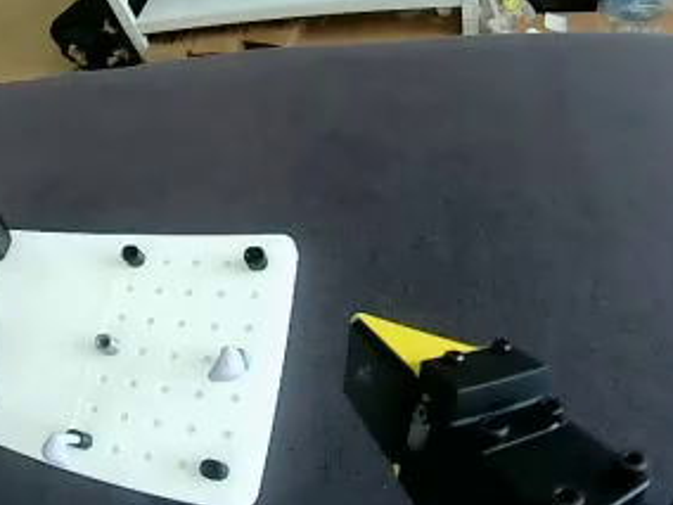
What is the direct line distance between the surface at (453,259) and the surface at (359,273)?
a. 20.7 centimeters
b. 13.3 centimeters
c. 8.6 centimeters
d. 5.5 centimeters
d

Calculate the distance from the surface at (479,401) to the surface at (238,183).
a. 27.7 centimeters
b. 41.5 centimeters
a

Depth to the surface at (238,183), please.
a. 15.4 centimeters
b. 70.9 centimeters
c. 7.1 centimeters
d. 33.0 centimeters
d

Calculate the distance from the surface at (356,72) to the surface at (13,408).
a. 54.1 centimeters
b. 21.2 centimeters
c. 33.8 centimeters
c

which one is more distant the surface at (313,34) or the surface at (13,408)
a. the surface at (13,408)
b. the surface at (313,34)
b

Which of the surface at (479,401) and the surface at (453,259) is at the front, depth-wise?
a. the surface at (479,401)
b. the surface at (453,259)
a

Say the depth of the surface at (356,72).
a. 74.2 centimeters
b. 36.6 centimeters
b

